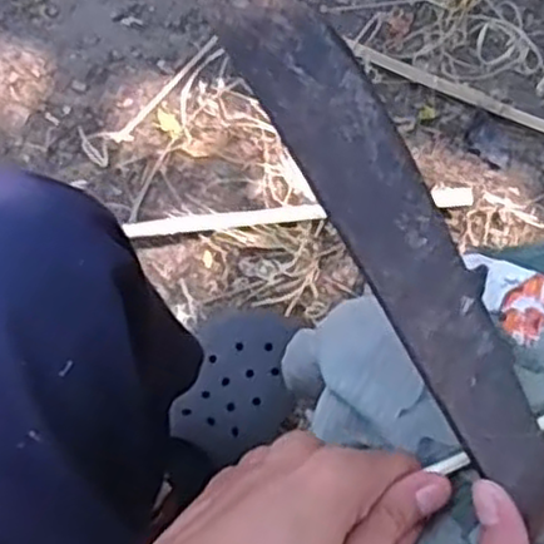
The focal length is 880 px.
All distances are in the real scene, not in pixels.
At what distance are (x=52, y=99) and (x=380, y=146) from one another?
73.2 centimetres

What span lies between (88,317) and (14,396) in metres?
0.04

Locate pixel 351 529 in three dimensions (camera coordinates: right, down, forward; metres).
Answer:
(0.033, 0.102, 0.362)

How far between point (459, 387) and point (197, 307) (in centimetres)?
58.0

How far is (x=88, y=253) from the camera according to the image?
41.5cm

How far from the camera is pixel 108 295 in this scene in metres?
0.42

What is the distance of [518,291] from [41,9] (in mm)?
842

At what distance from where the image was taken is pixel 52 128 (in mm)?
1006

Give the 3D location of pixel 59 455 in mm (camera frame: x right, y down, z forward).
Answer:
(-93, 80, 420)

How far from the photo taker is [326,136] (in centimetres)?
35.7

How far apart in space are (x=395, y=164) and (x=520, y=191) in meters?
0.61

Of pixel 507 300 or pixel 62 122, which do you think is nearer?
pixel 507 300

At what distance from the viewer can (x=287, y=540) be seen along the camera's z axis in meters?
0.34

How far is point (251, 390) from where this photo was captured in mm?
847

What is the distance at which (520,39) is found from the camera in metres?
0.99

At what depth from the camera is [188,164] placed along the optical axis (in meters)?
0.97

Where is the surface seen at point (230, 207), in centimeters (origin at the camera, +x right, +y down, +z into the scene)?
(-4.3, -7.0, 95.0)

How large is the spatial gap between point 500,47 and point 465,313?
0.70 m

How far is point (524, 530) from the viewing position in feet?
1.18
